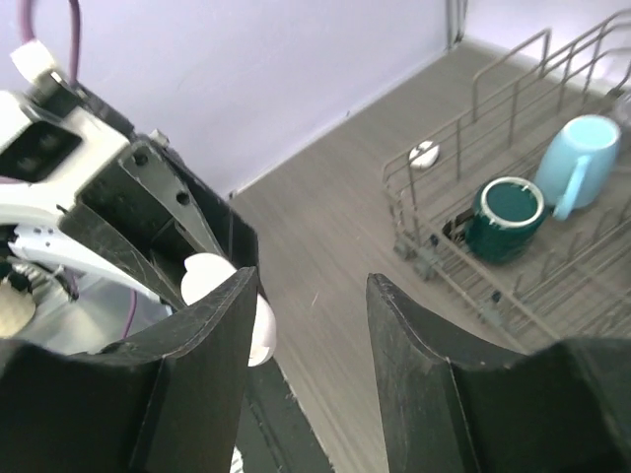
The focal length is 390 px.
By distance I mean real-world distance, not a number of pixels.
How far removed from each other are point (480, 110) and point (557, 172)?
0.884 ft

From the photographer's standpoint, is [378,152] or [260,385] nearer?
[260,385]

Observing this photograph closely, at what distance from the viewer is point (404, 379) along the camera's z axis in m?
0.084

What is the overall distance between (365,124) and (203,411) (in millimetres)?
775

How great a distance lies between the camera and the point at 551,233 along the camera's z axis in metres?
0.542

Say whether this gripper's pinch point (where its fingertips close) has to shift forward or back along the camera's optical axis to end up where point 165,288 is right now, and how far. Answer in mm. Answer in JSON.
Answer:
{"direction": "forward", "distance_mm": 73}

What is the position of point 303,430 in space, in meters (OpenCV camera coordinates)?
(-0.018, 0.252, 0.499)

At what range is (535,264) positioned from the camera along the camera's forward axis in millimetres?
525

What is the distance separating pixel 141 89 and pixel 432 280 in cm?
57.7

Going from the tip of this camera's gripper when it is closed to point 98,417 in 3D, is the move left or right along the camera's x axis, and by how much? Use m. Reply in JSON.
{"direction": "left", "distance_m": 0.025}

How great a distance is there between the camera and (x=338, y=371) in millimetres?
528

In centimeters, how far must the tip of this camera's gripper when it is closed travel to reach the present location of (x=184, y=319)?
6.3

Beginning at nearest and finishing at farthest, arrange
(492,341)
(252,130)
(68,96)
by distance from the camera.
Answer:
(68,96)
(492,341)
(252,130)

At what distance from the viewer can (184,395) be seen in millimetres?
69

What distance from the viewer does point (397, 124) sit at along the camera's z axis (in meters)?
0.768

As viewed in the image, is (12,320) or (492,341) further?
(12,320)

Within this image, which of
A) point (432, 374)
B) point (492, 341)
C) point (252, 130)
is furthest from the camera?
point (252, 130)

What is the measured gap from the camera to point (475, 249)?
0.519 metres

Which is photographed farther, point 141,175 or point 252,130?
point 252,130

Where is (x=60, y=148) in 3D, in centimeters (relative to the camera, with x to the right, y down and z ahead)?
(-14.8, -5.1, 22.1)

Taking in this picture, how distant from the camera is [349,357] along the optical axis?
53.5cm

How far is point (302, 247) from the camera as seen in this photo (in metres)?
0.668

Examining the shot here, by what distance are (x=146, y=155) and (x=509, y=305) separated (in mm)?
457

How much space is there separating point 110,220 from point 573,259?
0.546 meters

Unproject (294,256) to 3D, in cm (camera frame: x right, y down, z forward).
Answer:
(-3.9, 3.5, 66.2)

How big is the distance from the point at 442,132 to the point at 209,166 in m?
0.474

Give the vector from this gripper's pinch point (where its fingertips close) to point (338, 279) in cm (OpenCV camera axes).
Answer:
(3.7, 5.0, 46.2)
